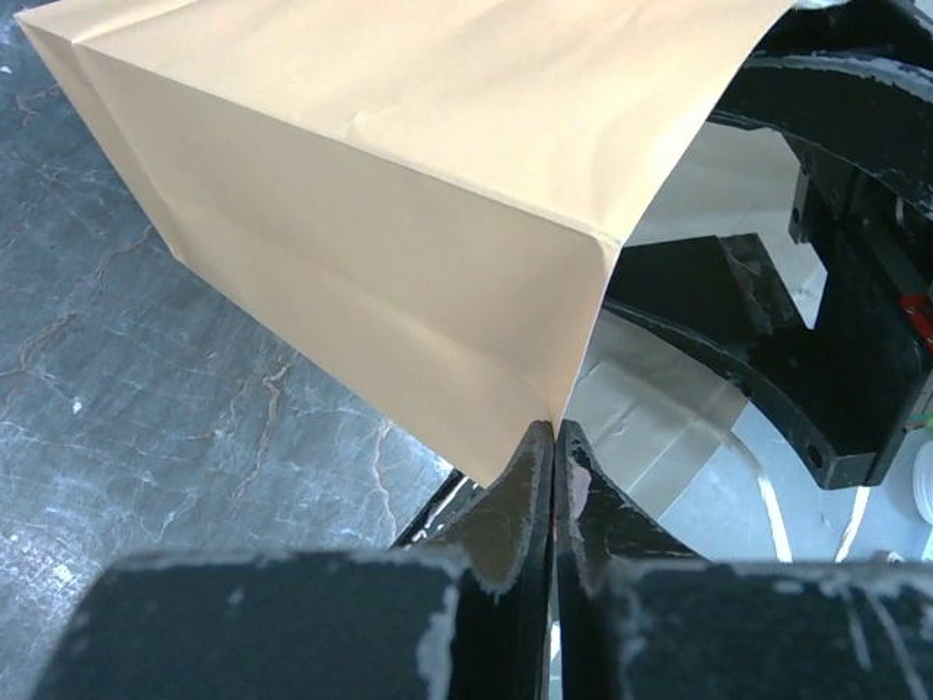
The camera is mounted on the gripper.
[request] What's the sideways correction so the jaws line up with the paper bag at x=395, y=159? Roughly is fine.
[reply] Looks like 3 centimetres to the left.
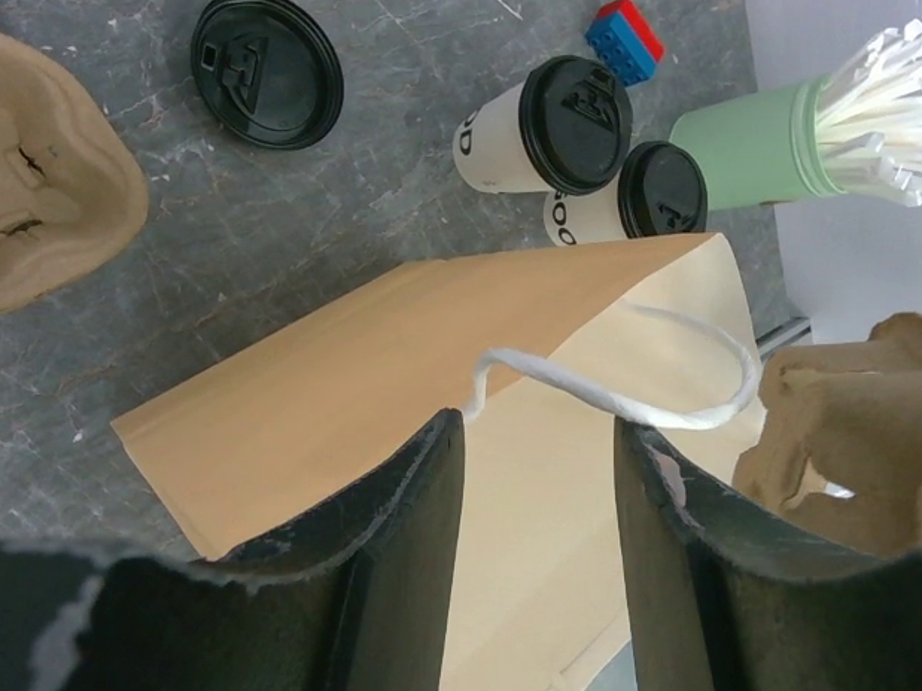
[request] What's the sideways correction so the jaws line up with the brown cup carrier at x=23, y=177? Roughly is fine.
[reply] Looks like 24 centimetres to the left.
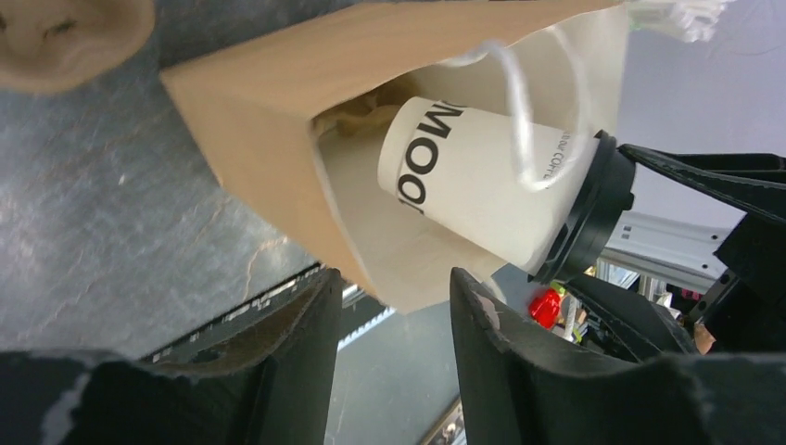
[request] What's the sideways correction so the jaws line up with the brown cup carrier? Roughly is fine.
[reply] Looks like 20 centimetres to the left.
